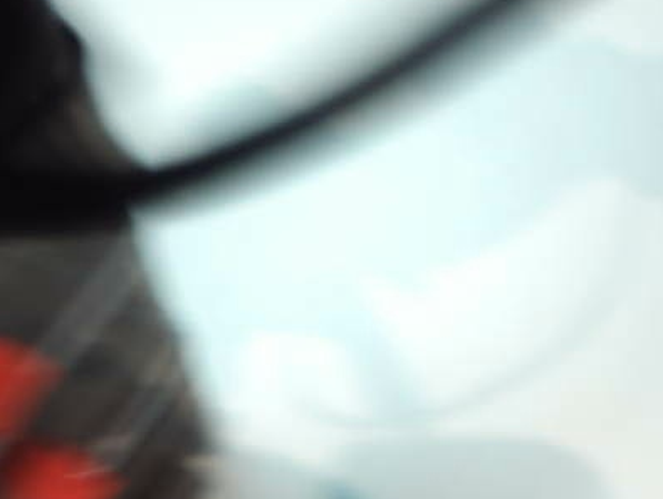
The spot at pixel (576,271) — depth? ~29.9 cm
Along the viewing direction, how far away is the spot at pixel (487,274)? ~30.0 cm
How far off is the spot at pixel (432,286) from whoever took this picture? ~29.8 cm
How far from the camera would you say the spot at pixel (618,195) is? ~32.1 cm
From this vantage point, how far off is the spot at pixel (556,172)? ~33.1 cm
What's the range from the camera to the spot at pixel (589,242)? ~30.8 cm
